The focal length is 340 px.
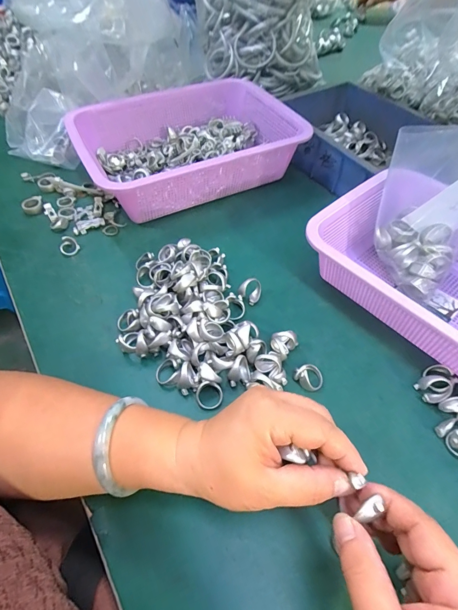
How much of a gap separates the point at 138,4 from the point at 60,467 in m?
0.56

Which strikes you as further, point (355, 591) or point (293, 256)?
point (293, 256)

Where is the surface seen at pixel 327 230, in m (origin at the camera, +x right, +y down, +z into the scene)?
(0.109, -0.082, 0.372)

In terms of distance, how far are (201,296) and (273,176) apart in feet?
0.85

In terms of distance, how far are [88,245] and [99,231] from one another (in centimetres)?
2.7

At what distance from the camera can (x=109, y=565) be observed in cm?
23.8

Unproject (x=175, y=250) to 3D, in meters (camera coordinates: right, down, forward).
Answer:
(-0.064, -0.066, 0.401)

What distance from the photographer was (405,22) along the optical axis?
495 millimetres

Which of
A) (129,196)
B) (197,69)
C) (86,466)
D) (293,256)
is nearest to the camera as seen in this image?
(86,466)

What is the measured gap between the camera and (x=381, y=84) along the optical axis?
0.54 metres

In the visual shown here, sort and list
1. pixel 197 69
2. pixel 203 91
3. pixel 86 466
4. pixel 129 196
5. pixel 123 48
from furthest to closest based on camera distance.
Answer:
pixel 197 69
pixel 203 91
pixel 123 48
pixel 129 196
pixel 86 466

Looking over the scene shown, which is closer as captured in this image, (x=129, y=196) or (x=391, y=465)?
(x=391, y=465)

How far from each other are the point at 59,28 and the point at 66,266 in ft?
1.22

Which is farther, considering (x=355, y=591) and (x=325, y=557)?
(x=325, y=557)

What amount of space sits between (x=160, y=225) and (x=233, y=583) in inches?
15.36

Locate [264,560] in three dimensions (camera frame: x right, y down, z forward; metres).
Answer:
(0.025, 0.185, 0.242)

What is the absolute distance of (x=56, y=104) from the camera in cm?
52.4

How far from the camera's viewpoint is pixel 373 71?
578 mm

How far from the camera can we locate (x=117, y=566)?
237mm

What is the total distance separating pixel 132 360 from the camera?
337mm

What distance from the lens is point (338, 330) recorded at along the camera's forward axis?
0.36 meters

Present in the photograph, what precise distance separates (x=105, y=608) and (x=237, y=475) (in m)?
0.15

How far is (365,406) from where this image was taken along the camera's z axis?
30.9cm
